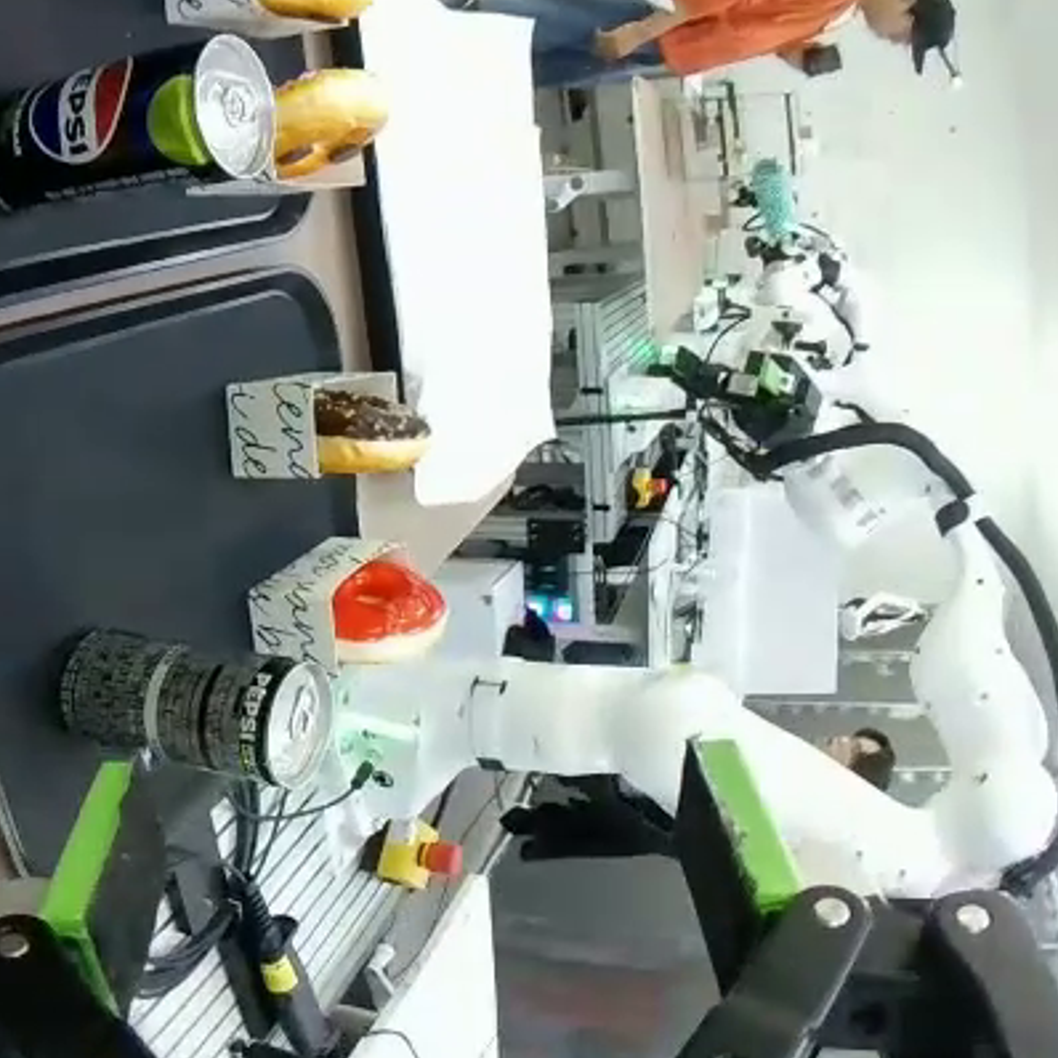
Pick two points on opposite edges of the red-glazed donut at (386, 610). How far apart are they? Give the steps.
Real size ≈ 6.3 cm
Opposite edges: (389, 562), (389, 660)
Size in pixels = 660 − 562 = 98 px
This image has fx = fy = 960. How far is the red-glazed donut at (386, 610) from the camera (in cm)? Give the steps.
Depth = focal length × real size ÷ size in pixels = 960 × 6.3 ÷ 98 = 61.7 cm
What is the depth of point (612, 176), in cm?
262.2
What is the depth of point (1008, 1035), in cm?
7.1
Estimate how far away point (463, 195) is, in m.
0.741
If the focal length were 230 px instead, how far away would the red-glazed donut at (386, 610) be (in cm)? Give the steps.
Depth = focal length × real size ÷ size in pixels = 230 × 6.3 ÷ 98 = 14.8 cm
